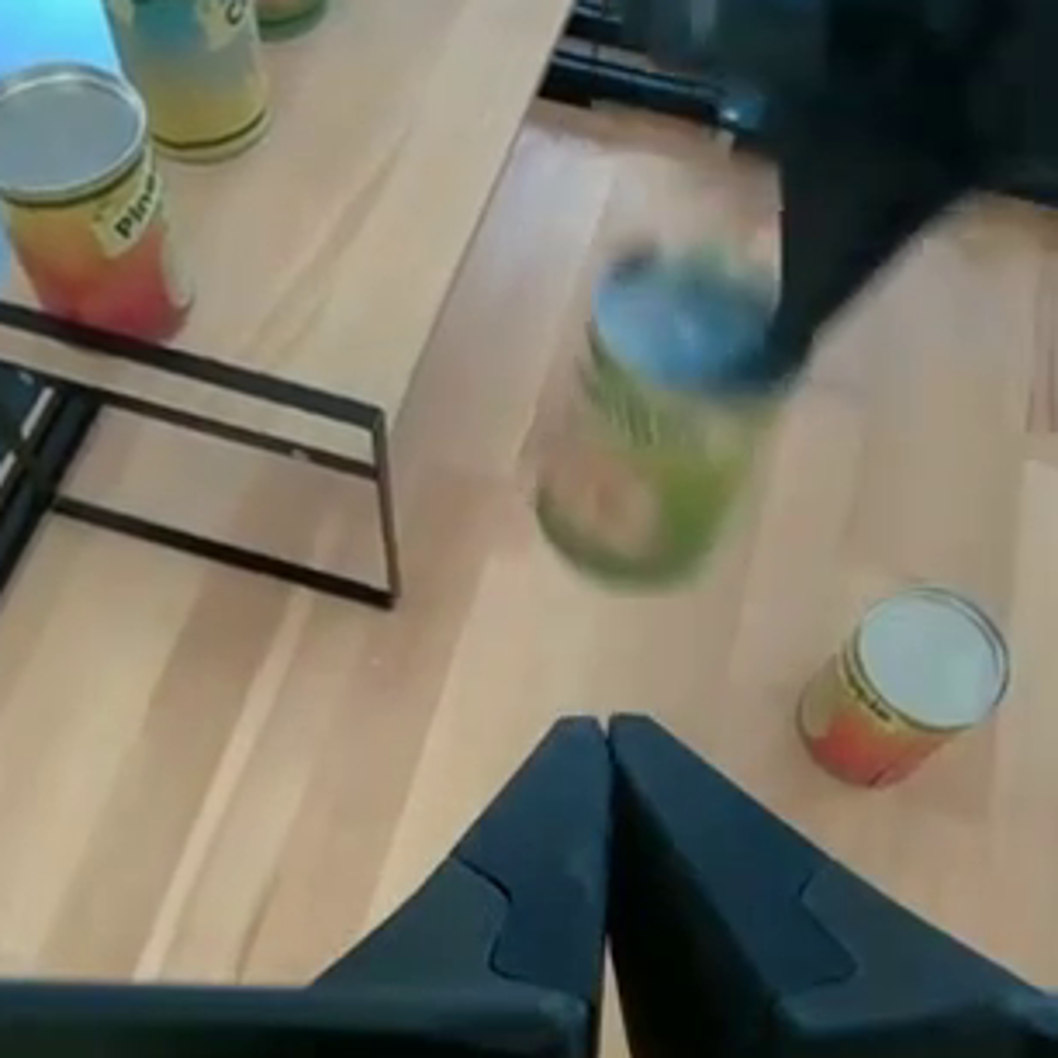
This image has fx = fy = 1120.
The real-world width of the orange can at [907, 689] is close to 5.8 centimeters.
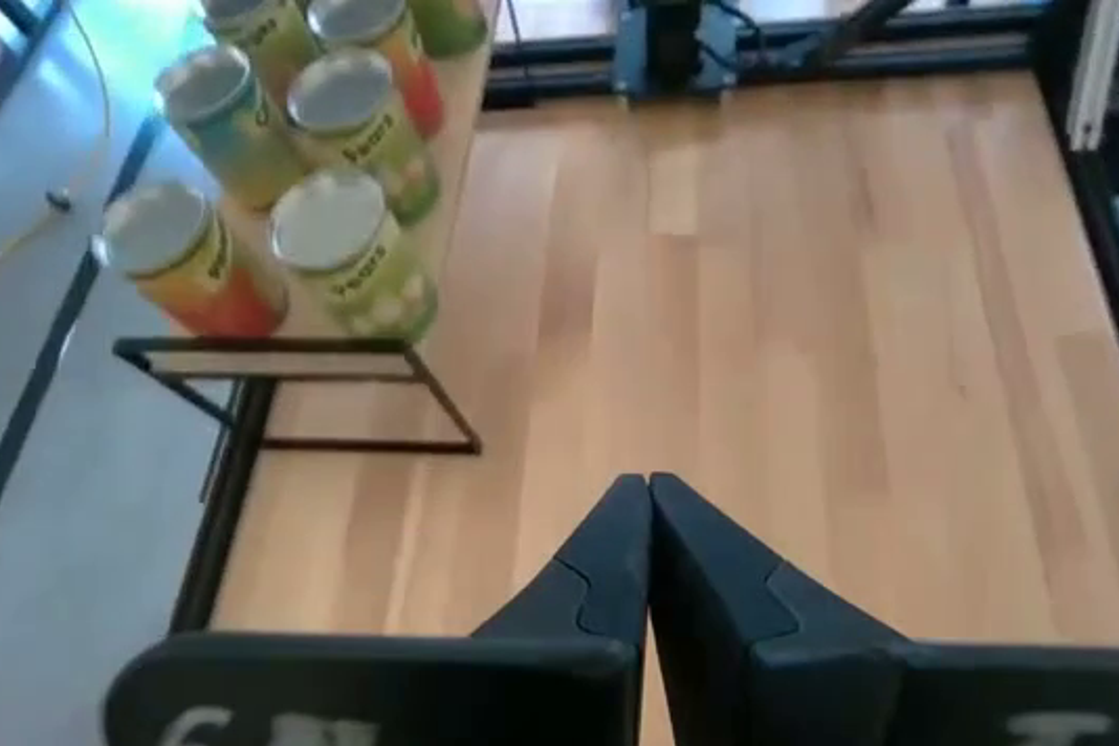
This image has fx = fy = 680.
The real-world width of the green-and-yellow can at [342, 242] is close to 6.2 centimeters.
